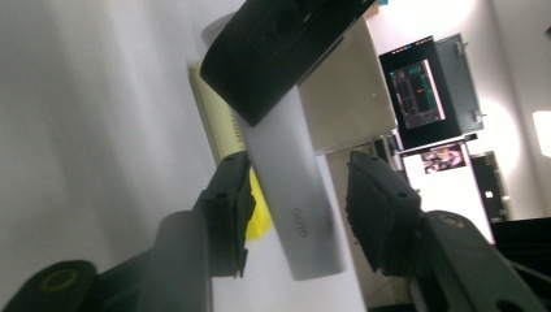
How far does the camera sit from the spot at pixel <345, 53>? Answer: 18.2cm
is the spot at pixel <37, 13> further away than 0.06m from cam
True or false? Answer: true
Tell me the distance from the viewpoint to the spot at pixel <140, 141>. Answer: 13.3cm
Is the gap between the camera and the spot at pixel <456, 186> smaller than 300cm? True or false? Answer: true
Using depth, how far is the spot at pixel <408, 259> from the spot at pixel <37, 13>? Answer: 14.9cm
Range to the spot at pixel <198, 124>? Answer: 17.5cm
